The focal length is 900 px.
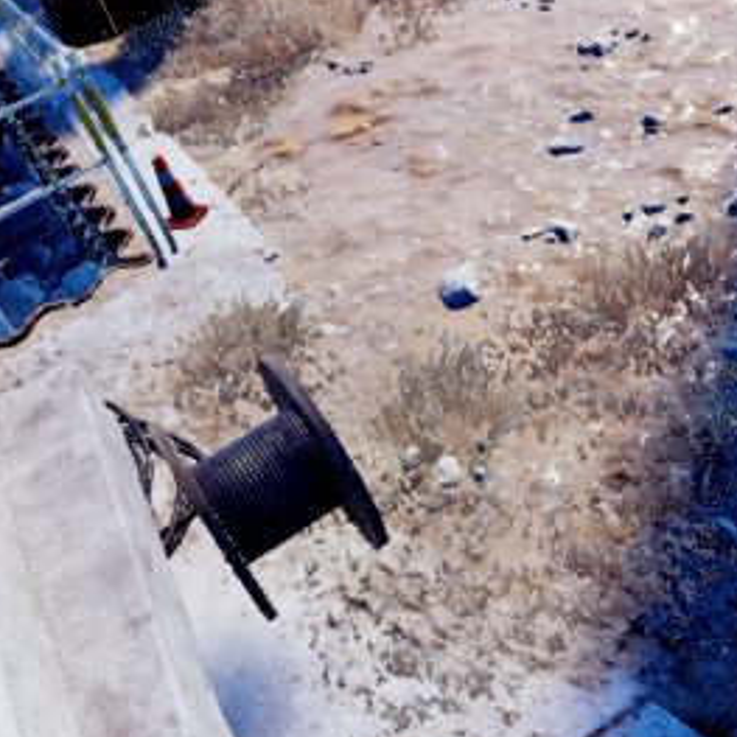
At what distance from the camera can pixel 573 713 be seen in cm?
293

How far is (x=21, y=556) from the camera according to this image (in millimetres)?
1982

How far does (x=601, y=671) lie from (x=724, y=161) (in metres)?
3.09

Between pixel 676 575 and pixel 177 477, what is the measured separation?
1.77 metres

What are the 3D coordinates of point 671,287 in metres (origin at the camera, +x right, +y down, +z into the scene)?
(1.43, -0.38, 4.28)

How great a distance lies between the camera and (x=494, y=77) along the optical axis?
6.44 m

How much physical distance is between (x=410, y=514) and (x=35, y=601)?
202 cm

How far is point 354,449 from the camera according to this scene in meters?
4.05

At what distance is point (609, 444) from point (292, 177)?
11.3ft

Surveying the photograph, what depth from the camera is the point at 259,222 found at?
5.96 metres

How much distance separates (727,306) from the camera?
401 cm

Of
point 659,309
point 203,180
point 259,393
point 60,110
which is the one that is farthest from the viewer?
point 60,110

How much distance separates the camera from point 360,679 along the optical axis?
3.24 meters

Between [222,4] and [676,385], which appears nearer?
[676,385]

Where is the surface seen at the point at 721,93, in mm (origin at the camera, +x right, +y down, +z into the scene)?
(2100, -1625, 5421)

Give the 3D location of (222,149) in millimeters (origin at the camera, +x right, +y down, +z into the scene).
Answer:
(-1121, -1669, 6926)

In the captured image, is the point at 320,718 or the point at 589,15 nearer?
the point at 320,718

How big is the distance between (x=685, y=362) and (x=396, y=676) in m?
1.80

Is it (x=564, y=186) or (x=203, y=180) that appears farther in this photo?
(x=203, y=180)

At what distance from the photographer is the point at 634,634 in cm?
306

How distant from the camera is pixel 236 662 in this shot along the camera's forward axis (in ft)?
11.3

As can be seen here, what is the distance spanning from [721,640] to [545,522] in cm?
78

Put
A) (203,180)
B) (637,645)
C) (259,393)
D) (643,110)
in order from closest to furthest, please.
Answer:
(637,645)
(259,393)
(643,110)
(203,180)
